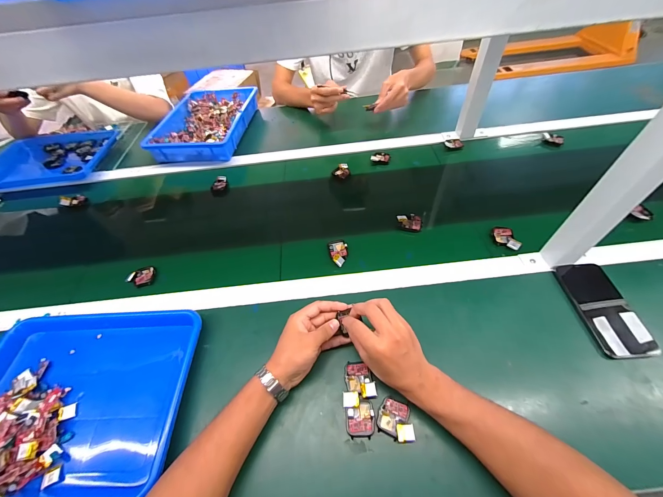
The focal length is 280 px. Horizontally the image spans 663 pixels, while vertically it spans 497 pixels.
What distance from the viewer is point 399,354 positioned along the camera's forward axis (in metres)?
0.35

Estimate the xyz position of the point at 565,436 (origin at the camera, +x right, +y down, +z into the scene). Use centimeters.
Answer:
(30.1, 24.2, 35.8)

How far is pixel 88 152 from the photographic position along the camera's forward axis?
80.1cm

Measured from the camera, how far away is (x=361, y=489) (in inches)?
13.55

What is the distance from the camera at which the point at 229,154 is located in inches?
29.88

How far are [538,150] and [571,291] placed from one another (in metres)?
0.48

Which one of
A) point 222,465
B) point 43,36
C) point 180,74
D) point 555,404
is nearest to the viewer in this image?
point 43,36

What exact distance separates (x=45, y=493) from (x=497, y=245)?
2.547 ft

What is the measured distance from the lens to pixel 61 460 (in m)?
0.37

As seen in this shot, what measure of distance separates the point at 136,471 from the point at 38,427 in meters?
0.16

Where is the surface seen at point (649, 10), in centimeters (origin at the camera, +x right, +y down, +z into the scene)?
(28.5, -21.3, 25.0)

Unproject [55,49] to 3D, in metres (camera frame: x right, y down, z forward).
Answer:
(-0.227, -0.163, 0.229)

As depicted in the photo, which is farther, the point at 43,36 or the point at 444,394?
the point at 444,394

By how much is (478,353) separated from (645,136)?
1.129ft

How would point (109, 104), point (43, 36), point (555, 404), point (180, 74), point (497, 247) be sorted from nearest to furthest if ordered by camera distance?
1. point (43, 36)
2. point (555, 404)
3. point (497, 247)
4. point (109, 104)
5. point (180, 74)

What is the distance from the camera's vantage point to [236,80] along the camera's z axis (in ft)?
7.07

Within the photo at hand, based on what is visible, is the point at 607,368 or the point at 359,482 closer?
the point at 359,482

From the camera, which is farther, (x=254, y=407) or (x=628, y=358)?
(x=628, y=358)

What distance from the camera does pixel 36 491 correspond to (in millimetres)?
354

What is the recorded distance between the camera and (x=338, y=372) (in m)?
0.43

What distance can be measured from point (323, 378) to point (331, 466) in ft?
0.35

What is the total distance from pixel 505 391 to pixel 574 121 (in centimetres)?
62.0

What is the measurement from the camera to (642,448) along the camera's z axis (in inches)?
13.44
